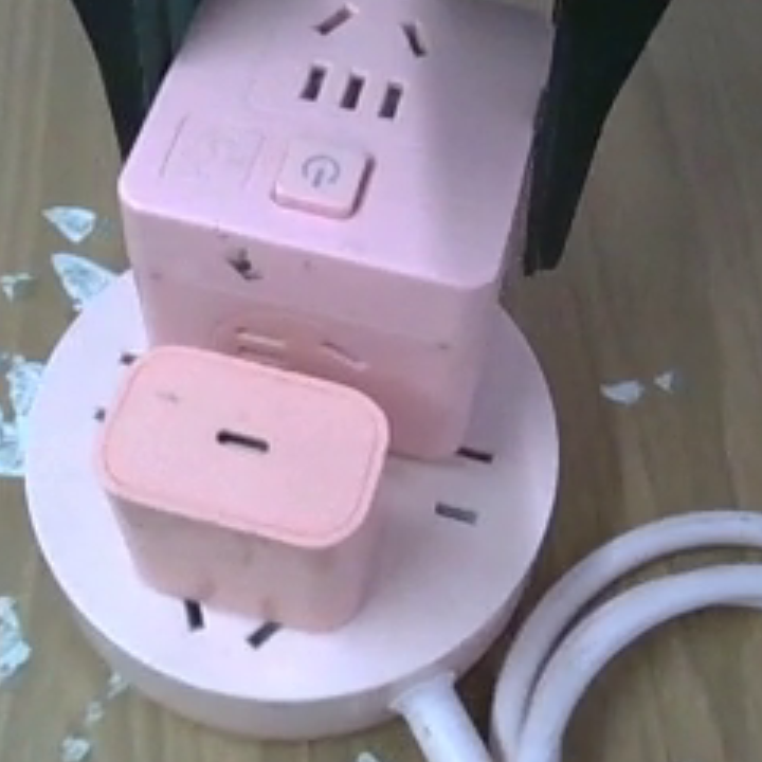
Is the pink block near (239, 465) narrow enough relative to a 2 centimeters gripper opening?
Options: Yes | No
No

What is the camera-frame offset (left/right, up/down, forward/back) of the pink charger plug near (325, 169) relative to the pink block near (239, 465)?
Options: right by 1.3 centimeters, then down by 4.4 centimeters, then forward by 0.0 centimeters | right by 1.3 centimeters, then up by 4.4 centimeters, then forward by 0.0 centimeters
right by 1.3 centimeters, then up by 4.4 centimeters, then forward by 0.0 centimeters

